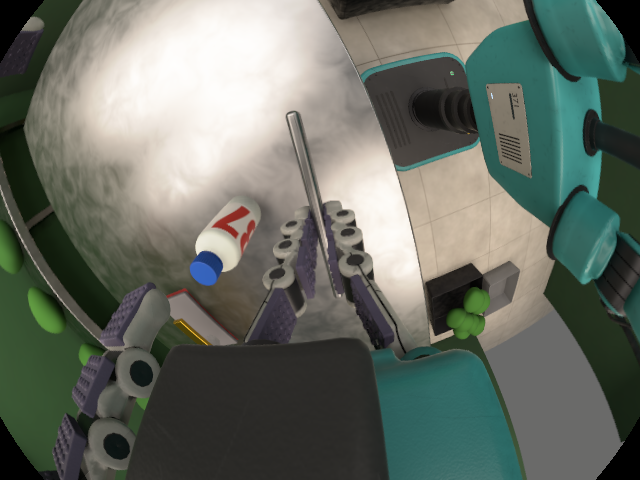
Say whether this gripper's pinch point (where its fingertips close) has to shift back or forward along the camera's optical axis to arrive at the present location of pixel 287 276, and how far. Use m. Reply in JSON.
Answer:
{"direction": "back", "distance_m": 0.056}

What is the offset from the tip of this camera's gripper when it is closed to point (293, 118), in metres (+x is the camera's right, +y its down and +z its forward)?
(-0.016, -0.062, -0.037)

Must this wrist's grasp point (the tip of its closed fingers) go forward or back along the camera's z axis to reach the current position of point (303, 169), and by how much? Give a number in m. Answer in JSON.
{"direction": "back", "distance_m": 0.021}

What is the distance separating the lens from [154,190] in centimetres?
30.2

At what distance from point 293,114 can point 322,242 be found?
8.8 cm

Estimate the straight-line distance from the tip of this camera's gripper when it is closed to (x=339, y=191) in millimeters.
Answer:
174

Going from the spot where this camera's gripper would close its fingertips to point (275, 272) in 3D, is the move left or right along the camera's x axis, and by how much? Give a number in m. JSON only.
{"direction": "left", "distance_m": 0.021}

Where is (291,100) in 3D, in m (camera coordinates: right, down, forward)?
(-0.037, -0.179, 0.242)

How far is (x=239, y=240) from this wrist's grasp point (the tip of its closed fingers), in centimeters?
12.8

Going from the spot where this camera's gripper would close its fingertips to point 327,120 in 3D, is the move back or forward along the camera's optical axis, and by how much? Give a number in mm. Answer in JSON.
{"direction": "forward", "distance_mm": 108}

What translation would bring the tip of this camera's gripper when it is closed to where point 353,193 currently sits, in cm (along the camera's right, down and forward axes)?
(4.8, -5.9, 16.2)

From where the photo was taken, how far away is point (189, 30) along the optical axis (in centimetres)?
17.0

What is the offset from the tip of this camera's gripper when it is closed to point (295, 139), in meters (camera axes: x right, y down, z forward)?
(-0.015, -0.051, -0.030)

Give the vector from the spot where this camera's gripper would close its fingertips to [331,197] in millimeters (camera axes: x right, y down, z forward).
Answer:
(16, -54, 165)

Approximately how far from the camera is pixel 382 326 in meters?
0.062

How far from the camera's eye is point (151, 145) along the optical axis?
260mm

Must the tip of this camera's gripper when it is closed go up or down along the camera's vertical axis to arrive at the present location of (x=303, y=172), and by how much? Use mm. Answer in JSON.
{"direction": "up", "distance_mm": 33}

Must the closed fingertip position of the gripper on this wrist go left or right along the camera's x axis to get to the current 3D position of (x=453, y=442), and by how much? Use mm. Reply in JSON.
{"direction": "right", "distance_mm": 21}
